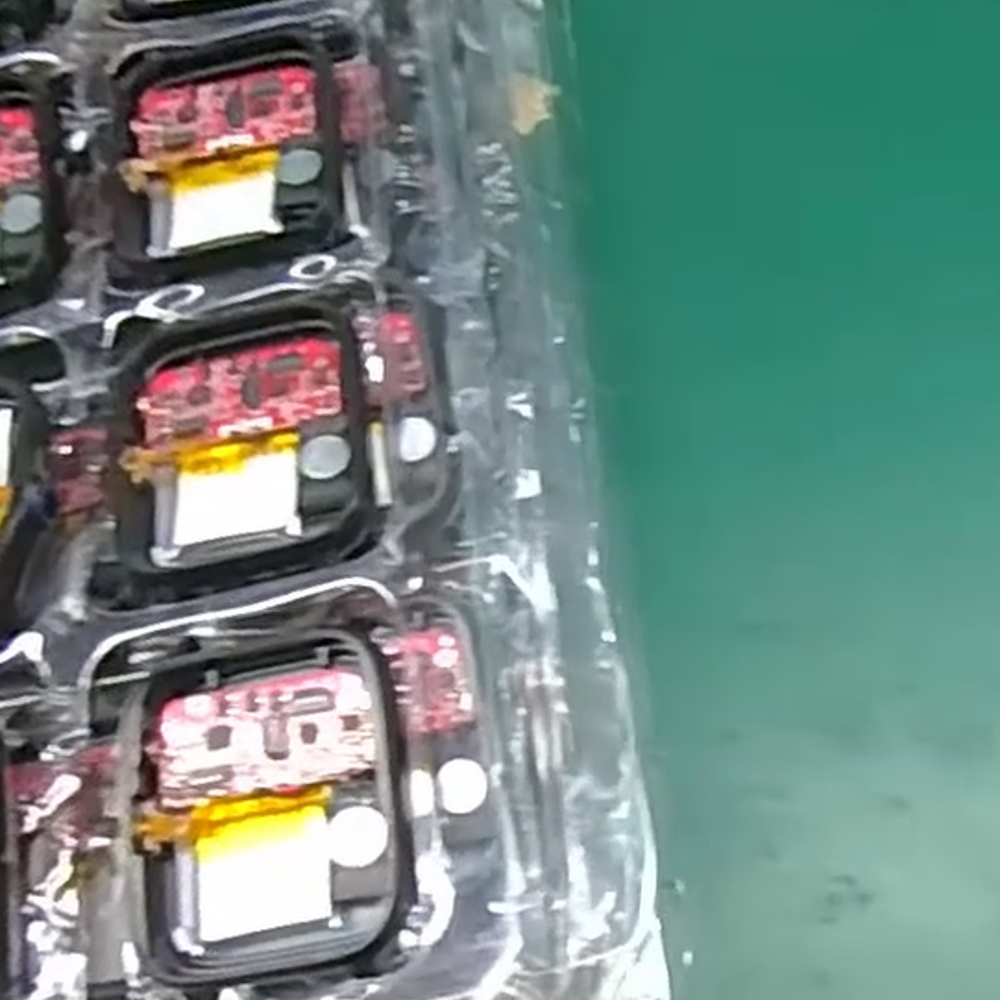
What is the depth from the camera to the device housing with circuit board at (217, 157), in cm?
20.2
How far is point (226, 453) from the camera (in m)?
0.18
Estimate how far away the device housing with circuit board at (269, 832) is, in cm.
16.1
